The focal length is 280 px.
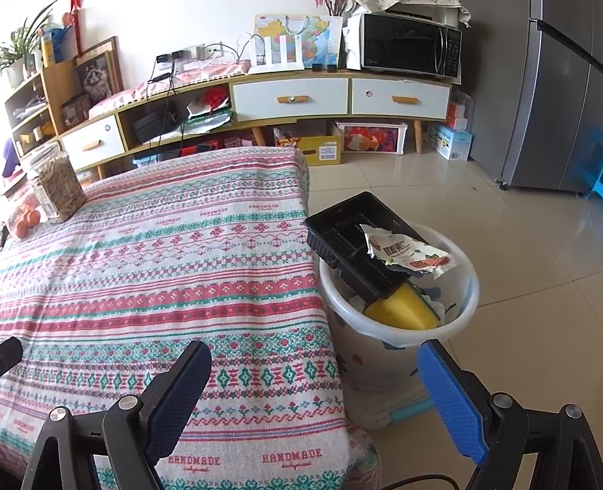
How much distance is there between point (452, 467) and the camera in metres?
0.330

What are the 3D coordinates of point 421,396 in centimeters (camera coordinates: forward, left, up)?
(34.8, -17.6, -22.2)

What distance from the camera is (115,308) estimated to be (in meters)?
0.260

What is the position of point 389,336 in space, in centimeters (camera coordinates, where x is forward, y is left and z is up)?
(23.5, -7.9, -8.2)

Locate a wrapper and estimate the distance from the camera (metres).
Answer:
(409, 253), 0.293 metres

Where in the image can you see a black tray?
(354,242)

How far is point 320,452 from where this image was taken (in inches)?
6.15

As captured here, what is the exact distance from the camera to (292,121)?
1140 millimetres

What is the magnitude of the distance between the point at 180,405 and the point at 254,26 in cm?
147.4

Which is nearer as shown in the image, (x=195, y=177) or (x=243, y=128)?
(x=195, y=177)

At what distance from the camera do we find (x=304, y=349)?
0.738 ft

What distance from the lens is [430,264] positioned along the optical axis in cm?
26.6

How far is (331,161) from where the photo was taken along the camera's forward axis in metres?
1.188

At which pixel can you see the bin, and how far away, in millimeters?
(405,333), 233 millimeters

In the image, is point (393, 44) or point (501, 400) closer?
point (501, 400)

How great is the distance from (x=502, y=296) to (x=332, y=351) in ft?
2.125

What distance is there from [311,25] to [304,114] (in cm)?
48.6

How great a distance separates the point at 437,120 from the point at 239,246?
49.74 inches

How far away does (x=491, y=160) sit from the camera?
108.6cm
